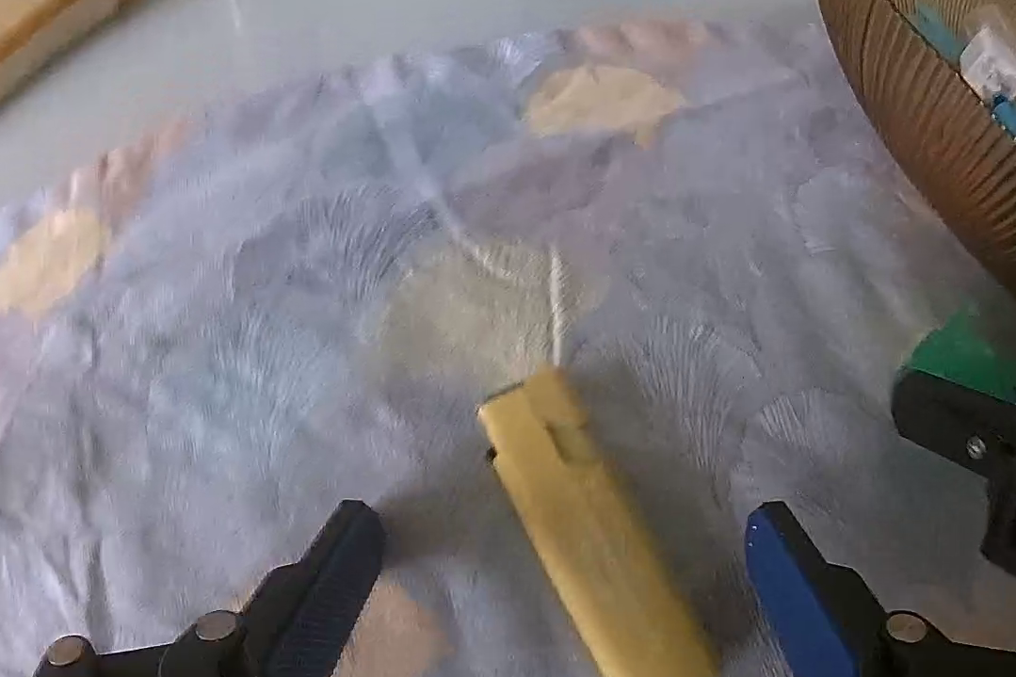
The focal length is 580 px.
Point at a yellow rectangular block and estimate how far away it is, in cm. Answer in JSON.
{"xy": [653, 655], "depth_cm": 10.4}
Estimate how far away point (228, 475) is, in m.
0.116
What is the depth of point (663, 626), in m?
0.107
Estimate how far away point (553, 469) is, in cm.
11.7
